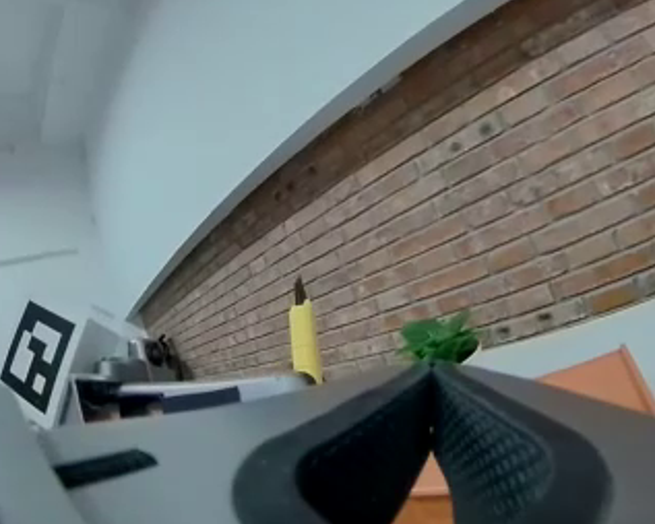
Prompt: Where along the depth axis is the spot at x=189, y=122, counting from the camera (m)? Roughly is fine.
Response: around 1.19 metres

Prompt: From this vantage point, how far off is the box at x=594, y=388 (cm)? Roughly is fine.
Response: around 22 centimetres

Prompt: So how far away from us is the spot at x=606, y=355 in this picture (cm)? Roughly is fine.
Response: around 24 centimetres

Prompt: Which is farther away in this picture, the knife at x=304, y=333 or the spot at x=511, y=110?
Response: the spot at x=511, y=110

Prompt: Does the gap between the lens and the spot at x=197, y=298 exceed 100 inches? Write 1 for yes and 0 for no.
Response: 0

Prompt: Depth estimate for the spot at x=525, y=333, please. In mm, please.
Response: around 636 millimetres

